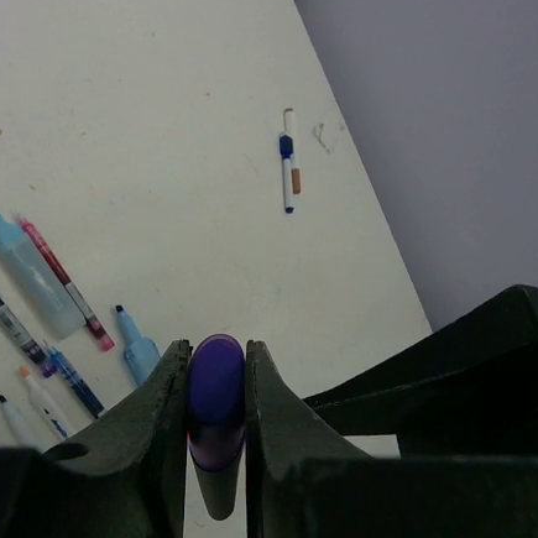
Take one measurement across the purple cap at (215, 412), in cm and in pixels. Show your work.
Actual size ≈ 3.8 cm
Opposite edges: (215, 335), (215, 470)
Size in pixels = 470 − 335 = 135 px
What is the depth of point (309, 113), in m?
0.681
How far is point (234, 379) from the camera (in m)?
0.121
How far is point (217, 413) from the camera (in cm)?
11.7
